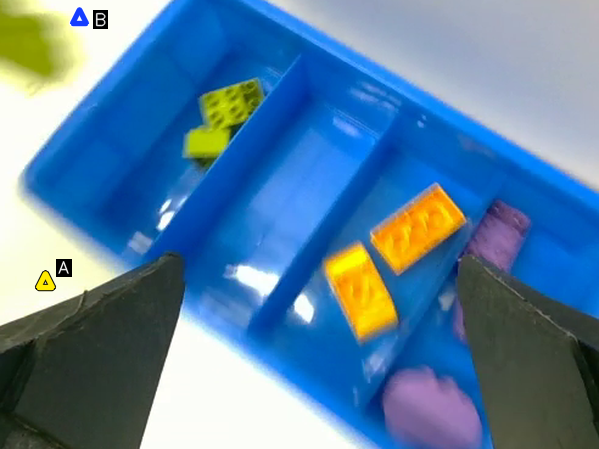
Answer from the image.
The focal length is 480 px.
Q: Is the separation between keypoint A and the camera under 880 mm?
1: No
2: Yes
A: 2
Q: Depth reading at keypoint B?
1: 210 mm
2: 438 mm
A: 2
